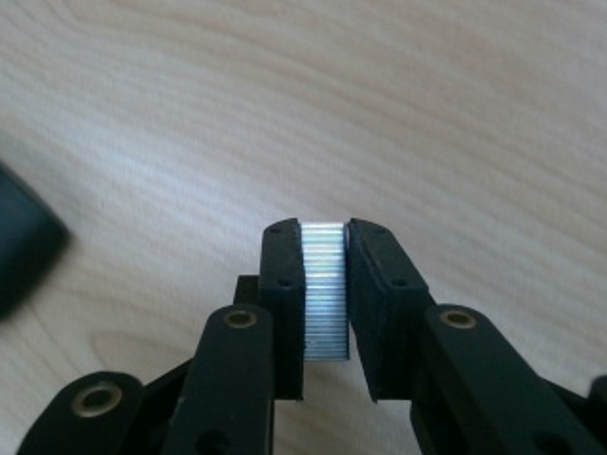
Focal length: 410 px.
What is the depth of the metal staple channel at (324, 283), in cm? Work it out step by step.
Physical size ~ 3.3 cm
Endpoints: (324, 224), (326, 358)
Size in the image = sqrt((326 - 324)**2 + (358 - 224)**2) = 134 px
Distance from the camera = focal length * physical size / size in the image = 410 * 3.3 / 134 = 10.1 cm
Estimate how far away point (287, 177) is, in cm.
14.3
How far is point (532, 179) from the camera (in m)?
0.14
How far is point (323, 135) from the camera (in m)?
0.15
